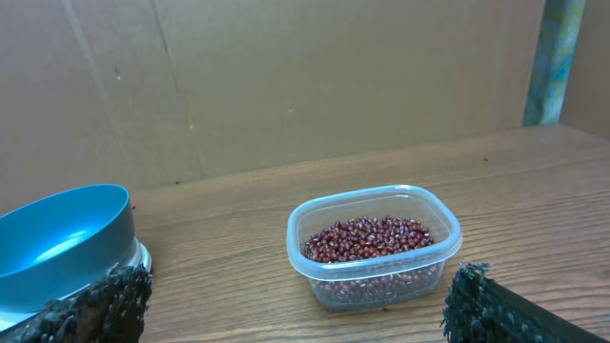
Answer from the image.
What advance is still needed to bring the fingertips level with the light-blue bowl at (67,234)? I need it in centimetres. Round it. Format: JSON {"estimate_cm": 25}
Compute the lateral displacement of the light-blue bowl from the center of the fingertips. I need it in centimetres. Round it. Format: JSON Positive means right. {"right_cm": -31}
